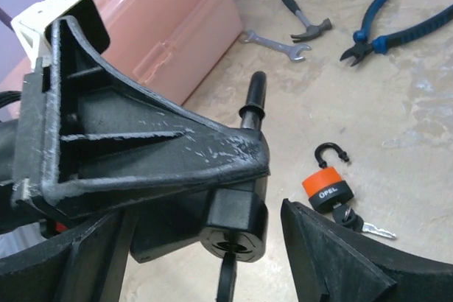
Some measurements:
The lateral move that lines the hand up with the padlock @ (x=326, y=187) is 13.0 cm right.
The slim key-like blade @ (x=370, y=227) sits 25.5 cm from the gripper's fingertips.
